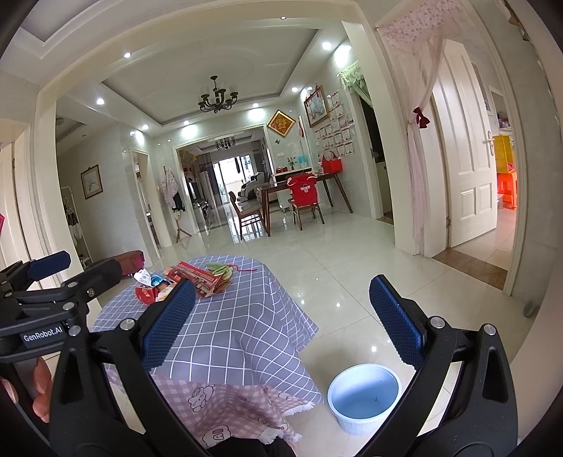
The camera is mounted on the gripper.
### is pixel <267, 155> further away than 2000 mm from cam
yep

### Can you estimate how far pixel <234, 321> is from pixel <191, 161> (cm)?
Somewhere around 543 cm.

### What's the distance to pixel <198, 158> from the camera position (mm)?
5104 mm or so.

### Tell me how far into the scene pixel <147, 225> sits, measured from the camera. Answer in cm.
325 cm or so.

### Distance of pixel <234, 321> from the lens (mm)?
367 mm or so.

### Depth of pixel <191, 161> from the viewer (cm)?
506 cm, roughly.

